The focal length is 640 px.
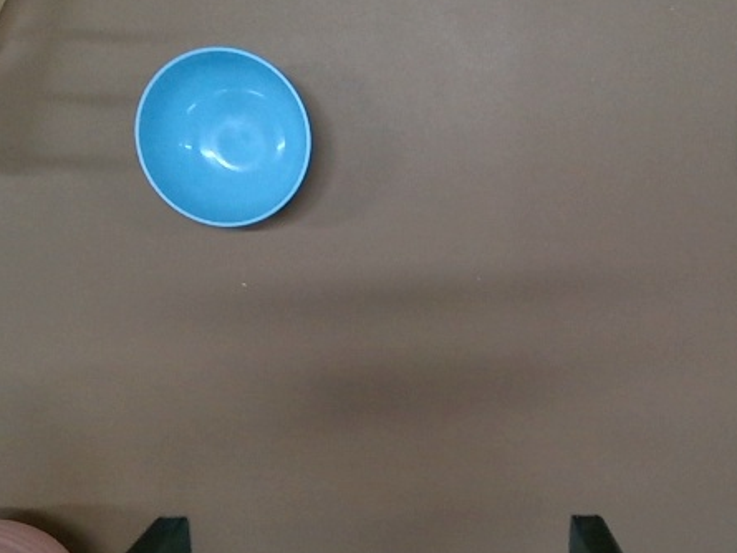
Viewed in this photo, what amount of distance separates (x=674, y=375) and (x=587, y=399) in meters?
0.082

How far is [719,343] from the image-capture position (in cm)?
55.0

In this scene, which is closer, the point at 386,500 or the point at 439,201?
the point at 439,201

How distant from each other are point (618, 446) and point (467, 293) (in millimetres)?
203

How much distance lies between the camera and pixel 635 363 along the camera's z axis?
0.559 metres

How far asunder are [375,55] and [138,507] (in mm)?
467

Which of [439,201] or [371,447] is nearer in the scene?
[439,201]

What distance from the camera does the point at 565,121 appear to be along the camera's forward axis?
1.725 ft

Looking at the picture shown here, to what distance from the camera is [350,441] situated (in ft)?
1.946

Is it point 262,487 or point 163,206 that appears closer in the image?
point 163,206

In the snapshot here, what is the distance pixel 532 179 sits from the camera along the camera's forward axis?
537 mm

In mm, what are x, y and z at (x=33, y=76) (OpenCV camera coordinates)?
(-275, -164, 553)

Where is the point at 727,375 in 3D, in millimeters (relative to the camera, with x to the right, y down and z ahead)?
(327, 90, 554)

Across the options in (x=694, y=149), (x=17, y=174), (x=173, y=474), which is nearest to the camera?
(x=694, y=149)

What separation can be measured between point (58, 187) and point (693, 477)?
62.7 centimetres

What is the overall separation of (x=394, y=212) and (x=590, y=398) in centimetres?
24.4

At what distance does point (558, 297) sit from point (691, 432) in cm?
18.3

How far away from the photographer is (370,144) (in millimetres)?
542

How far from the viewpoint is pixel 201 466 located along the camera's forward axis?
60.9cm

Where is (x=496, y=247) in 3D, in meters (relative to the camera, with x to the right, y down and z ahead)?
(0.111, -0.025, 0.550)

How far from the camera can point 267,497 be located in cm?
61.0

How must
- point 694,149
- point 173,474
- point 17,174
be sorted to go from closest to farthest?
point 694,149
point 17,174
point 173,474

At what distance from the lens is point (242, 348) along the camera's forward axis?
1.915ft
